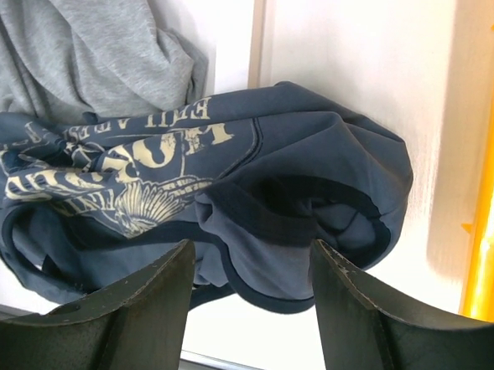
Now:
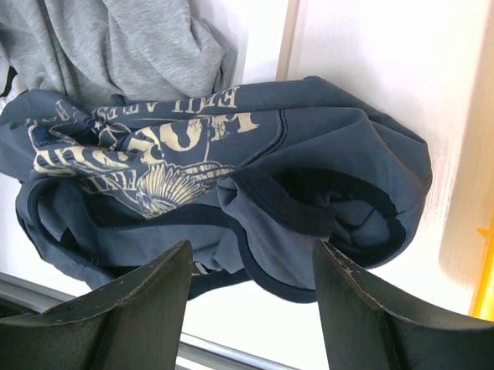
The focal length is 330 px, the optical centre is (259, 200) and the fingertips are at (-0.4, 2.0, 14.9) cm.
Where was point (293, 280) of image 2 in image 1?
[278, 292]
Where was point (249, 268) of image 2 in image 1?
[233, 283]
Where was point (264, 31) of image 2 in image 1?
[232, 38]
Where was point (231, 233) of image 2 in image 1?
[214, 247]
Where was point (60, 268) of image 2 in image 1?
[43, 294]
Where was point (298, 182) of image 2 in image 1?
[277, 191]
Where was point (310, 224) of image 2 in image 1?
[291, 236]
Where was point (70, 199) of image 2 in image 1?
[47, 224]
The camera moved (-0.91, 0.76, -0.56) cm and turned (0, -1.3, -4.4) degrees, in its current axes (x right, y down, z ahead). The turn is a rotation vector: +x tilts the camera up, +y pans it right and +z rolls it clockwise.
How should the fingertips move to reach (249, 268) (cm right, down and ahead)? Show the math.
In image 1: (233, 283)
Lens distortion: small
With the camera's turn undone = (233, 283) rotated by (0, 1.3, 4.4) degrees = (234, 281)
Shift in x = 234 - 249 = -15 px
Pixels from centre = 234 - 259 = -25 px
Depth = (focal length · move right - pixels from centre · move ahead) / shift = (330 · (-0.91) - (-25) · (-0.56)) / (-15) = (-300.3 - 14) / (-15) = -314.3 / (-15) = 21.0 cm
Right of the camera = (x - centre x) · depth / focal length = (249 - 259) · 21.0 / 330 = -0.6 cm
Down from the camera = (y - centre y) · depth / focal length = (268 - 200) · 21.0 / 330 = 4.3 cm
From the fingertips = (right, down, depth) - fingertips = (-0.6, 4.3, 21.0) - (-0.4, 2.0, 14.9) = (-0.2, 2.3, 6.1) cm
Would the fingertips close on that exact spot? no
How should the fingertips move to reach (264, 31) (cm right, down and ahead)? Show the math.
In image 1: (232, 38)
Lens distortion: small
With the camera's turn undone = (232, 38) rotated by (0, 1.3, 4.4) degrees = (252, 37)
Shift in x = 252 - 264 = -12 px
Pixels from centre = 252 - 259 = -7 px
Depth = (focal length · move right - pixels from centre · move ahead) / shift = (330 · (-0.91) - (-7) · (-0.56)) / (-12) = (-300.3 - 3.92) / (-12) = -304.22 / (-12) = 25.4 cm
Right of the camera = (x - centre x) · depth / focal length = (264 - 259) · 25.4 / 330 = 0.4 cm
Down from the camera = (y - centre y) · depth / focal length = (31 - 200) · 25.4 / 330 = -13.0 cm
From the fingertips = (right, down, depth) - fingertips = (0.4, -13.0, 25.4) - (-0.4, 2.0, 14.9) = (0.8, -15.0, 10.5) cm
Would the fingertips close on that exact spot? no
